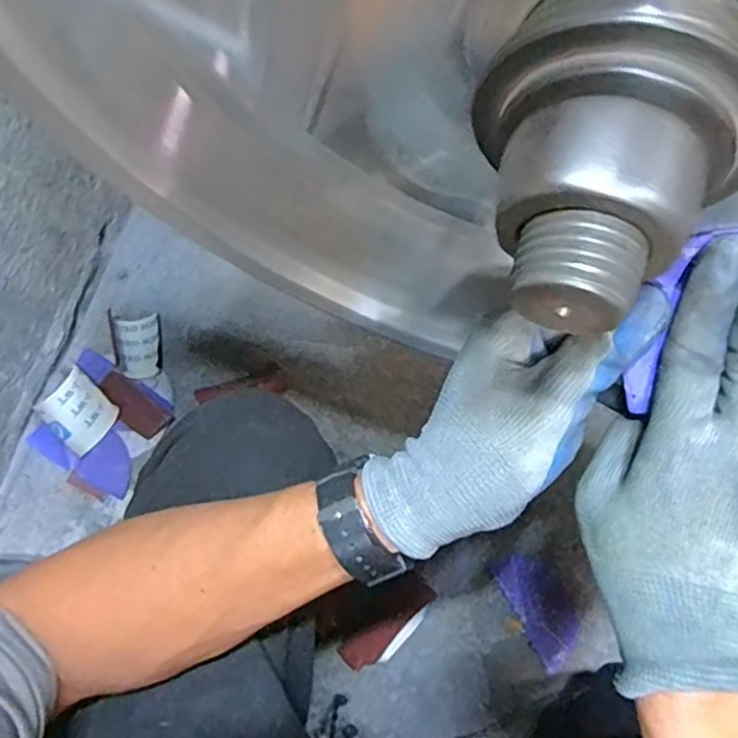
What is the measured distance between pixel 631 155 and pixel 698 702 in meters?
0.229

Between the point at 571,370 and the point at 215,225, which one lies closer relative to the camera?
the point at 571,370

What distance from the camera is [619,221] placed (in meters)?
0.185

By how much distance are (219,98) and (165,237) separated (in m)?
0.618

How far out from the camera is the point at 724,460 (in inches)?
10.55

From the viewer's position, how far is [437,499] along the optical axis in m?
0.292

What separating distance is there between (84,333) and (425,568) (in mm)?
551

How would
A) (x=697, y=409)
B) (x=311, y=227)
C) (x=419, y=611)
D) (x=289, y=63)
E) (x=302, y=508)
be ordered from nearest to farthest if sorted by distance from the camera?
1. (x=697, y=409)
2. (x=302, y=508)
3. (x=289, y=63)
4. (x=311, y=227)
5. (x=419, y=611)

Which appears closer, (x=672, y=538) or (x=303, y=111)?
(x=672, y=538)

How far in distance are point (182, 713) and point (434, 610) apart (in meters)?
0.469

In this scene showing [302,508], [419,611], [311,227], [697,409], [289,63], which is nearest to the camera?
[697,409]

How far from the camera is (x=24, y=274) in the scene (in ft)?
2.488

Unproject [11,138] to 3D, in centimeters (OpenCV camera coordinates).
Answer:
(-37.0, -23.9, 67.4)

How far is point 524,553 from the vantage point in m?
0.803

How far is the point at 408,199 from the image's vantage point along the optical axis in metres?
0.442

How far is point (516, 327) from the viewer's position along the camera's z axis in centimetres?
29.2

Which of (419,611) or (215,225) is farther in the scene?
(419,611)

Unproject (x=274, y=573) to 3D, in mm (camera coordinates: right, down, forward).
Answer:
(-47, 101, 323)

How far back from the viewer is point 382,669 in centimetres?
77.3

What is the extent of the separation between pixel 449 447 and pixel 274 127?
22.8 cm

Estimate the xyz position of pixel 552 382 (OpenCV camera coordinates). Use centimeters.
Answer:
(7.7, 0.5, 27.3)

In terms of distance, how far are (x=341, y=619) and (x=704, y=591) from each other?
567 mm

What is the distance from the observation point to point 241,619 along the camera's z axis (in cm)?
33.8
